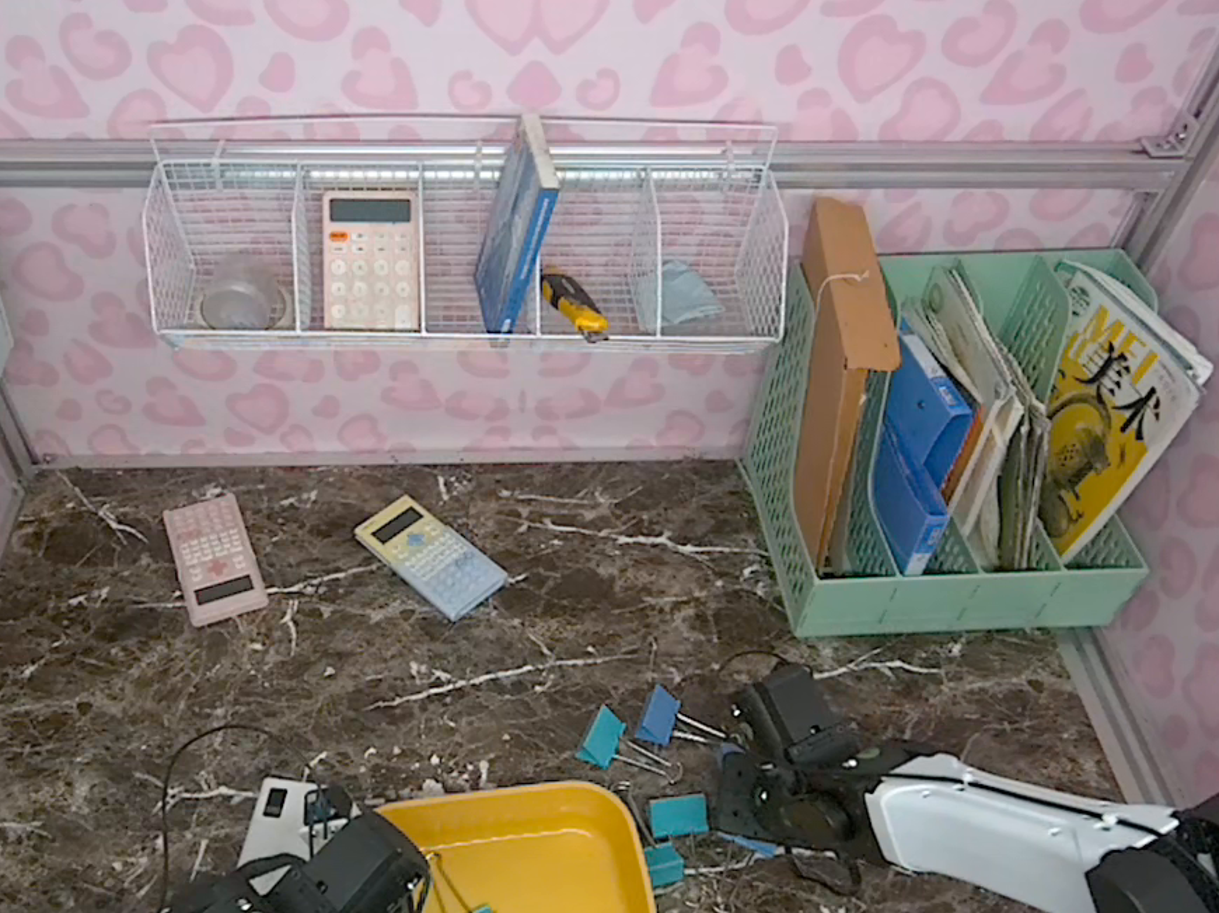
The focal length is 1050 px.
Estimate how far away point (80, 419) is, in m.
1.233
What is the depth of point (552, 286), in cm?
99.2
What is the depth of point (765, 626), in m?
1.085
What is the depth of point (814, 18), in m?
0.898
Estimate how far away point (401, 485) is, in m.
1.205
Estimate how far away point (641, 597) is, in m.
1.108
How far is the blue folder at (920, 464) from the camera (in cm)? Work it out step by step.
Edge pixels: (902, 571), (938, 357)
Physical span: about 20.6 cm
Apparent span = sqrt((938 - 902)^2 + (571 - 357)^2) = 217 px
Distance from the camera = focal length * physical span / apparent span = 1050 * 20.6 / 217 = 99.7 cm
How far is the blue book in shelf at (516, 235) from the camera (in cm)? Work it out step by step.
Edge pixels: (488, 336), (545, 134)
Physical span: about 18.9 cm
Apparent span = sqrt((545 - 488)^2 + (336 - 134)^2) = 210 px
Distance from the camera = focal length * physical span / apparent span = 1050 * 18.9 / 210 = 94.5 cm
